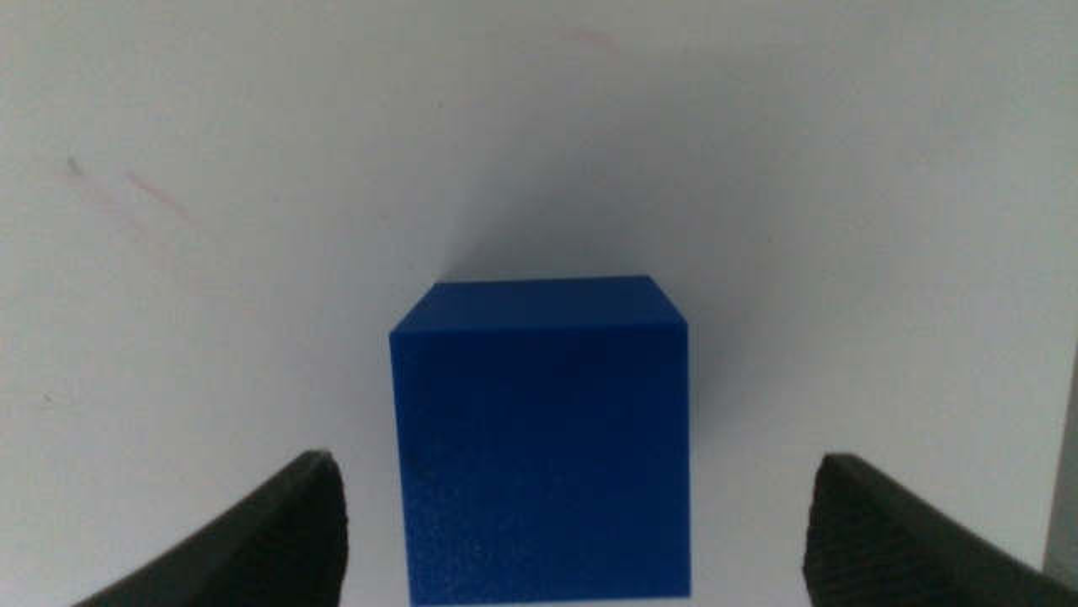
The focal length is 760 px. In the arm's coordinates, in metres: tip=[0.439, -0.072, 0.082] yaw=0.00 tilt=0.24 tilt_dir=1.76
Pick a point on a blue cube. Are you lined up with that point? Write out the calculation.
Blue cube: at (539, 440)
Going straight down, the gripper lands at: (581, 469)
Error right in the picture ≈ -0.008 m
Error up in the picture ≈ 0.005 m
Picture right, in the arm's axes = (cos(yaw), sin(yaw)) = (cos(0.00), sin(0.00)) = (1.000, 0.000)
Picture up, in the arm's axes = (-sin(yaw), cos(yaw)) = (0.000, 1.000)
Move = error right × picture right + error up × picture up = -0.008 × (1.000, 0.000) + 0.005 × (0.000, 1.000) = (-0.008, 0.005) m
Target = tip + move = (0.439, -0.072) + (-0.008, 0.005) = (0.431, -0.067) m
Length of the move = √((-0.008)² + 0.005²) = 0.009 m
Lined up (within 0.02 m)? 0.009 < 0.02, so yes
